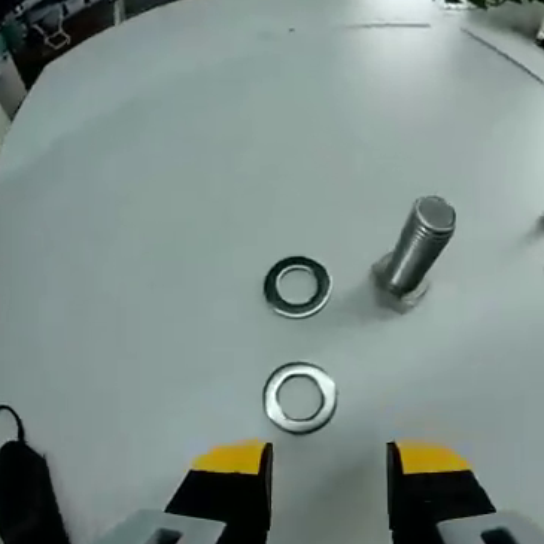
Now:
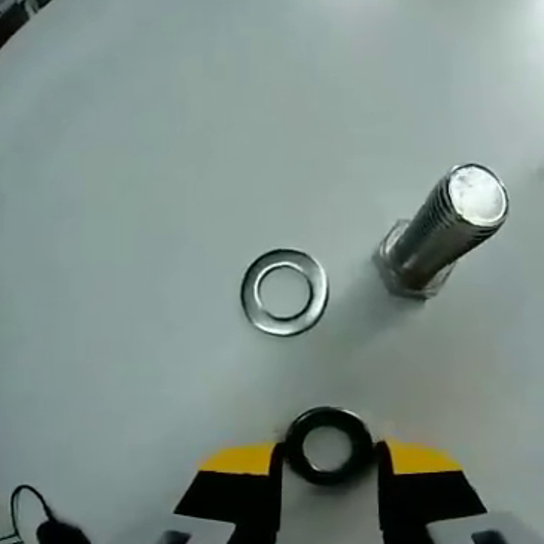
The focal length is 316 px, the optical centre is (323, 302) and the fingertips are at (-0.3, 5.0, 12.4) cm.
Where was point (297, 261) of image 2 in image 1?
[311, 266]
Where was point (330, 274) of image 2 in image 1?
[334, 280]
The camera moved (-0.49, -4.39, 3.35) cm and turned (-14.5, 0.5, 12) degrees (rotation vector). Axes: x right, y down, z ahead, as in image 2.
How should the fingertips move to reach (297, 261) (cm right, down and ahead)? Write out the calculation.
Same point in image 1: (311, 266)
Lens distortion: small
Without the rotation = (311, 266) rotated by (14.5, -0.5, -12) degrees = (291, 185)
Disparity in y = 185 - 261 = -76 px
Pixels from centre = 185 - 302 = -117 px
Depth = (focal length · move down - pixels from centre · move ahead) / disparity = (316 · (-4.39) - (-117) · 3.35) / (-76) = (-1387.24 - (-391.95)) / (-76) = -995.29 / (-76) = 13.1 cm
Right of the camera = (x - centre x) · depth / focal length = (297 - 323) · 13.1 / 316 = -1.1 cm
Down from the camera = (y - centre y) · depth / focal length = (261 - 302) · 13.1 / 316 = -1.7 cm
From the fingertips = (right, down, depth) - fingertips = (-1.1, -1.7, 13.1) - (-0.3, 5.0, 12.4) = (-0.8, -6.7, 0.7) cm
Between the fingers? no
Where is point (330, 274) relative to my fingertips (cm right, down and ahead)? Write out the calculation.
Same point in image 1: (334, 280)
Lens distortion: small
Without the rotation = (334, 280) rotated by (14.5, -0.5, -12) degrees = (318, 195)
Disparity in y = 195 - 274 = -79 px
Pixels from centre = 195 - 302 = -107 px
Depth = (focal length · move down - pixels from centre · move ahead) / disparity = (316 · (-4.39) - (-107) · 3.35) / (-79) = (-1387.24 - (-358.45)) / (-79) = -1028.79 / (-79) = 13.0 cm
Right of the camera = (x - centre x) · depth / focal length = (330 - 323) · 13.0 / 316 = 0.3 cm
Down from the camera = (y - centre y) · depth / focal length = (274 - 302) · 13.0 / 316 = -1.2 cm
From the fingertips = (right, down, depth) - fingertips = (0.3, -1.2, 13.0) - (-0.3, 5.0, 12.4) = (0.6, -6.2, 0.6) cm
Between the fingers? no
